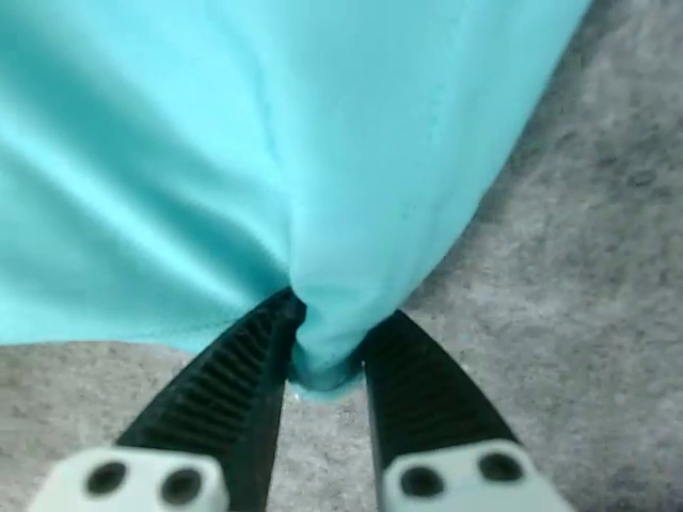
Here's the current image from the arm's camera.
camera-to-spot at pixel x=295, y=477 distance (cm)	17.5
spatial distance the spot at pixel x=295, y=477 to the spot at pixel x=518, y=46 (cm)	15.6
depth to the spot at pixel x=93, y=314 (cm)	13.2
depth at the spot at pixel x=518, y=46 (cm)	8.1
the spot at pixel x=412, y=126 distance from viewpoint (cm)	9.0
